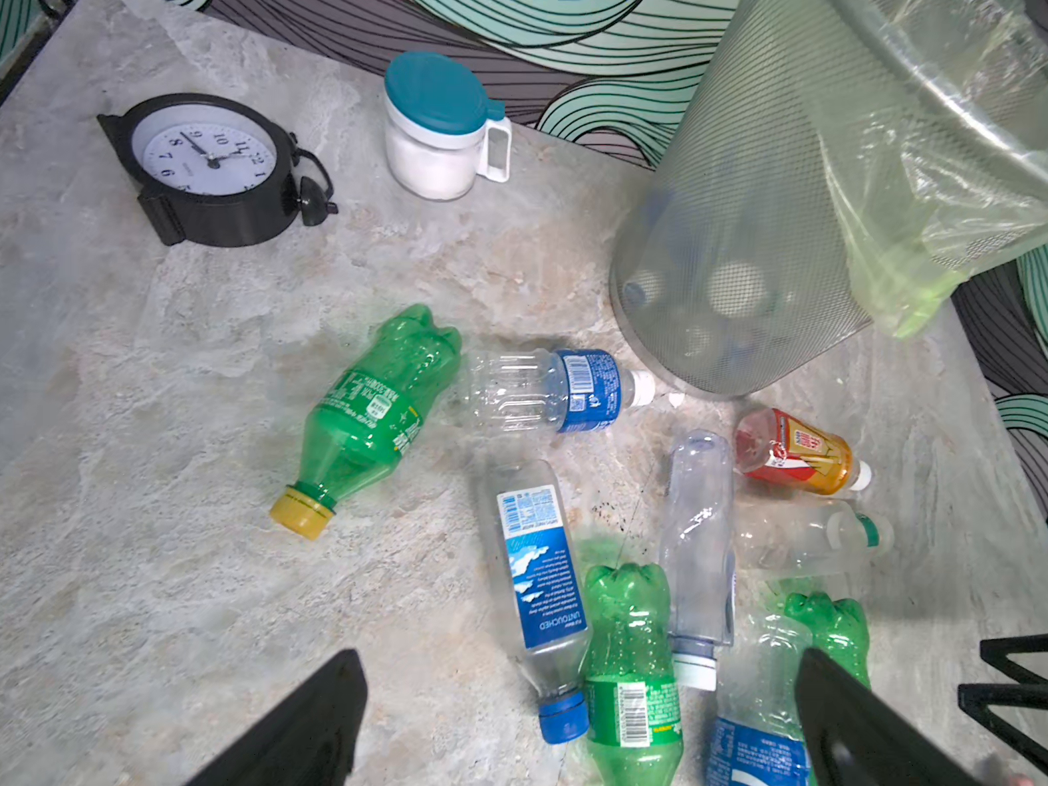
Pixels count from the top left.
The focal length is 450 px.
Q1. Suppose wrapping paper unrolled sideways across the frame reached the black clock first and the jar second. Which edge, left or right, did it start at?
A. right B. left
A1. B

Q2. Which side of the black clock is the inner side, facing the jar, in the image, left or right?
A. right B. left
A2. A

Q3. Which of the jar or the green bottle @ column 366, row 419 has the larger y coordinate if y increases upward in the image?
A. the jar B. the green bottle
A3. A

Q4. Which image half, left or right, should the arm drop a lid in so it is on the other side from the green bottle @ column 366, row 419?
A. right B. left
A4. A

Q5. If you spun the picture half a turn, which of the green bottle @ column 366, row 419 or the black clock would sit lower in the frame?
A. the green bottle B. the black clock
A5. B

